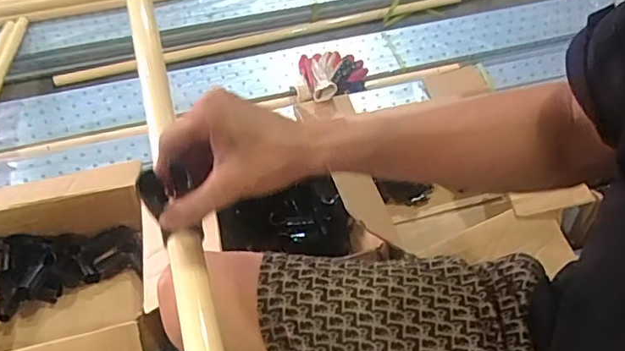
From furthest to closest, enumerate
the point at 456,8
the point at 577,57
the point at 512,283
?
the point at 456,8
the point at 512,283
the point at 577,57

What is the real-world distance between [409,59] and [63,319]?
95.4 centimetres

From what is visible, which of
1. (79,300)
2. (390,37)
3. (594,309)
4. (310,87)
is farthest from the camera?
(390,37)

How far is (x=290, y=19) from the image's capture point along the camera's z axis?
1561 mm

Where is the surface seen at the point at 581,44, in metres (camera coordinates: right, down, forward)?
(0.195, -0.095, 0.398)

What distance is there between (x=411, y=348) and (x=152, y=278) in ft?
1.64

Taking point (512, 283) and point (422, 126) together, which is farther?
point (512, 283)

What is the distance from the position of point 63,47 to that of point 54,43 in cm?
3.9

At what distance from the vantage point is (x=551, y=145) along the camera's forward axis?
1.441 ft

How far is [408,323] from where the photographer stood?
463 mm

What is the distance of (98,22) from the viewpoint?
150.2 cm

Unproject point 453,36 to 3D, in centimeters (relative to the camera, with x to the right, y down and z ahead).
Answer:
(36.3, -35.7, 141.3)

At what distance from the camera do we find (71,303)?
0.95 m

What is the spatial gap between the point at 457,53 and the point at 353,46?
10.27 inches

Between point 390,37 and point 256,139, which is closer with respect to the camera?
point 256,139

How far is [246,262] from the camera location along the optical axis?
0.52 m

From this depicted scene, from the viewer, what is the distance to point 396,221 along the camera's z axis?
104.0 cm

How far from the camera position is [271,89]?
4.318 ft

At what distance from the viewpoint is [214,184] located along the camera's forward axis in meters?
0.39

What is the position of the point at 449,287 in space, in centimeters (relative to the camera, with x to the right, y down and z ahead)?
(12.2, 10.0, 48.5)

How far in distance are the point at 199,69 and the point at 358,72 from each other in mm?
388

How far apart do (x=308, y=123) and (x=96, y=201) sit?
2.256 ft

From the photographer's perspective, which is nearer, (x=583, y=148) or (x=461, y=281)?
(x=583, y=148)
